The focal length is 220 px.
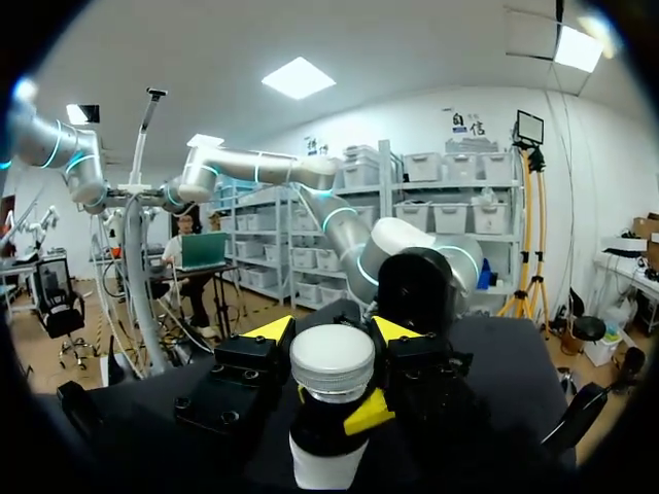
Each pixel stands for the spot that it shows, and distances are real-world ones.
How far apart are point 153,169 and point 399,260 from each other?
534.9 cm

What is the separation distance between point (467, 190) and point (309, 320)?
68.40 inches

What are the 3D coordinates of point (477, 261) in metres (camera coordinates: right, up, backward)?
(0.223, -0.031, -0.285)

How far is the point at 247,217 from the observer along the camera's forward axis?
2.855 metres

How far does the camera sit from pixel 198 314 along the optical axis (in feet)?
5.463

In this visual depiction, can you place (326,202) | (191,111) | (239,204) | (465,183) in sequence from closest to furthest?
(326,202) → (465,183) → (191,111) → (239,204)

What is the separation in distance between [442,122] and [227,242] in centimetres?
350.0

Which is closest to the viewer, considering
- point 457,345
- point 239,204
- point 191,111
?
point 457,345

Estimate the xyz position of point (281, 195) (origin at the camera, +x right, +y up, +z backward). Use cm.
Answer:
(-63.4, 56.7, -252.2)

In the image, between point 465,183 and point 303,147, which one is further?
point 303,147

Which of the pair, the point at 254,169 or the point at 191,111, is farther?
the point at 191,111

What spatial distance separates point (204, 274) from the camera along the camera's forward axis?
1.241m

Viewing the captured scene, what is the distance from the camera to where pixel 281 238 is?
2.534 metres

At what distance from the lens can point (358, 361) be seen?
0.249 feet

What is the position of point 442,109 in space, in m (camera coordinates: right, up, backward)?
(1.159, 1.424, -1.805)

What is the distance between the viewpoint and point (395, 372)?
0.223 ft

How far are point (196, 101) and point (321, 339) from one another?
3.125 metres

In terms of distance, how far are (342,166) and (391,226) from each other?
1.756 meters

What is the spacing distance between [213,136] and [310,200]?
3.530 meters

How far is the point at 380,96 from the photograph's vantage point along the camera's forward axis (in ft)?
6.871

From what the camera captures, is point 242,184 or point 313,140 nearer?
point 313,140

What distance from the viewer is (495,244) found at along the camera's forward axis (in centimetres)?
161.6

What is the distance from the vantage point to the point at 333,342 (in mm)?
88
